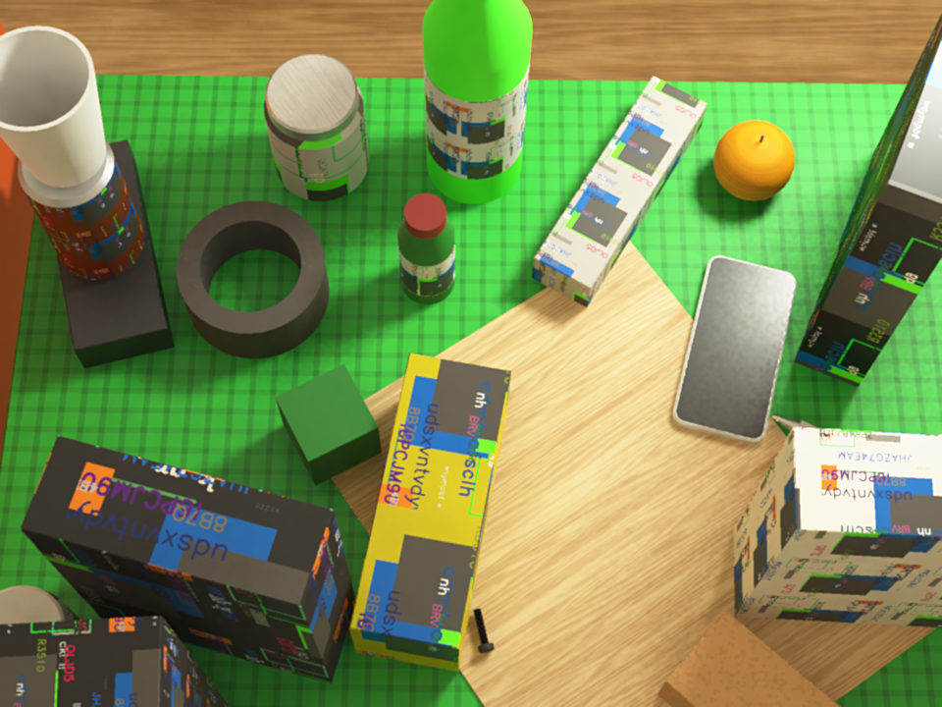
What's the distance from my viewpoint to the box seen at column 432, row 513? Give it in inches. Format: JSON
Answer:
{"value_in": 41.1}
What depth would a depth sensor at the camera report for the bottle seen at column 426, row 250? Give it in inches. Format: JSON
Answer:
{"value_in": 43.8}
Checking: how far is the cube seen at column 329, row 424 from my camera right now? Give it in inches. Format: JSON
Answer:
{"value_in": 43.0}
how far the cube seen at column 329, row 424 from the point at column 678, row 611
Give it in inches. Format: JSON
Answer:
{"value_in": 11.1}
